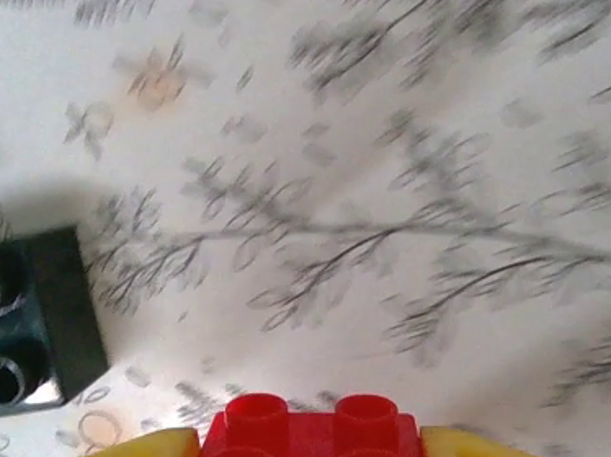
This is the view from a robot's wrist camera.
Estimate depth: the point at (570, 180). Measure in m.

0.116 m

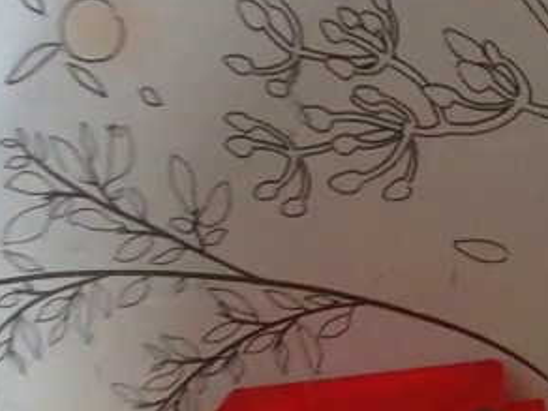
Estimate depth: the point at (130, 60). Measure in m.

0.100 m

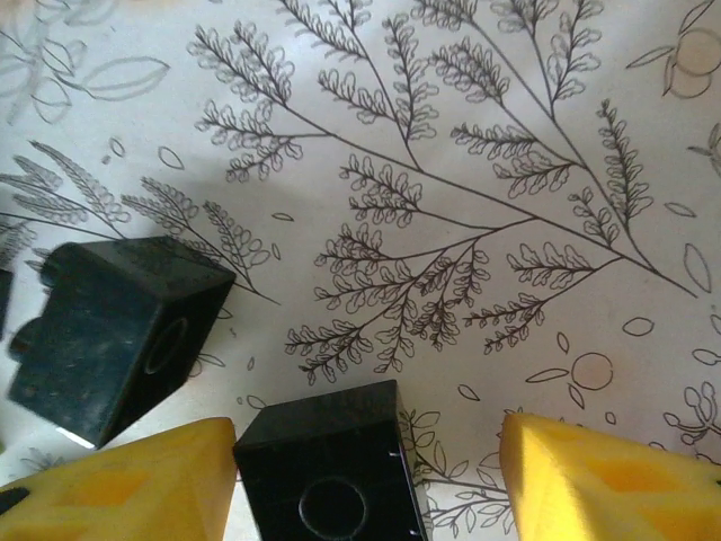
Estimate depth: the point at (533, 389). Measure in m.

0.099 m

